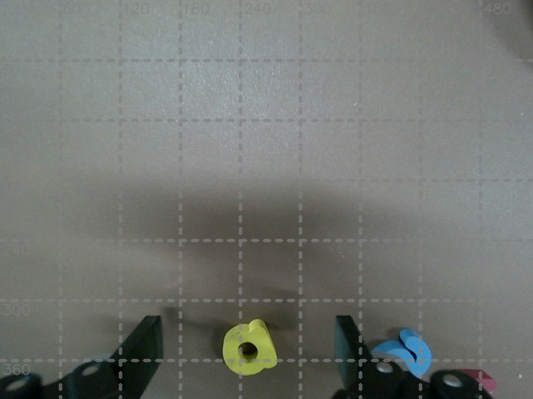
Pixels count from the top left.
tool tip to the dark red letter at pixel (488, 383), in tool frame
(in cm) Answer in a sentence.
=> The dark red letter at pixel (488, 383) is 13.0 centimetres to the right, 3.7 centimetres down and 0.7 centimetres forward.
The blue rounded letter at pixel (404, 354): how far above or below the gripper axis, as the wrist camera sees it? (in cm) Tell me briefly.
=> 1.6 centimetres down in the tool frame.
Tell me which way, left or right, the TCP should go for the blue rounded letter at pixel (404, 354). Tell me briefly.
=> Right!
